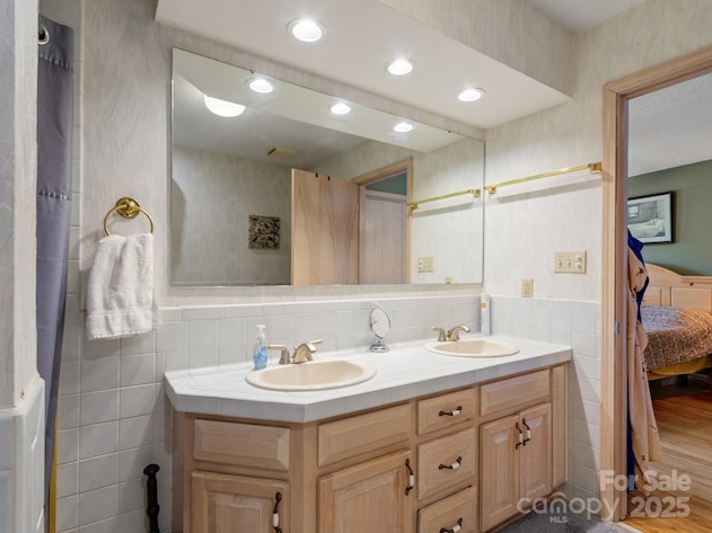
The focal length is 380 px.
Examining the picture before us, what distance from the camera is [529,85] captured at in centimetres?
190

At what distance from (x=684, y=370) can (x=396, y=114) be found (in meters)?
3.76

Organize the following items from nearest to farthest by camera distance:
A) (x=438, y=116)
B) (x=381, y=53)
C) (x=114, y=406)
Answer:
1. (x=114, y=406)
2. (x=381, y=53)
3. (x=438, y=116)

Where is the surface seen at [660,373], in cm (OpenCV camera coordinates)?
(273, 96, 346)

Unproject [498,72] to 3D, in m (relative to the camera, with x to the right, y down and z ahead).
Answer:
(0.67, -0.91, 1.80)

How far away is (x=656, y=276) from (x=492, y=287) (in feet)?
12.1

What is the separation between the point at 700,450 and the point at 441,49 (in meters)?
3.07

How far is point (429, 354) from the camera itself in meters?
1.83

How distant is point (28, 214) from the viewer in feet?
1.72

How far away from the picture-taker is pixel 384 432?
1316 millimetres

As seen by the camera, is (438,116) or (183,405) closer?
(183,405)

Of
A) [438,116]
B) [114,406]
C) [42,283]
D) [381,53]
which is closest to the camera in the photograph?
[42,283]

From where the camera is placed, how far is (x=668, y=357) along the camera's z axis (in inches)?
134

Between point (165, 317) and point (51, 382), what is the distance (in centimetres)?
39

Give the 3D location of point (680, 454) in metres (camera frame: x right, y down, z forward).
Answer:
(2.14, 1.24, 2.53)

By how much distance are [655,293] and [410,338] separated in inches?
171

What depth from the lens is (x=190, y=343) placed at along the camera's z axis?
4.85 ft

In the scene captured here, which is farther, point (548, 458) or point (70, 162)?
point (548, 458)

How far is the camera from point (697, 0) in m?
1.59

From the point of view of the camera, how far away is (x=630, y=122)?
3140 millimetres

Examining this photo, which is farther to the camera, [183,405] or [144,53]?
[144,53]

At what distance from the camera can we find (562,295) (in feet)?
6.71

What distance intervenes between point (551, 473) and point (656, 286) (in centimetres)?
402
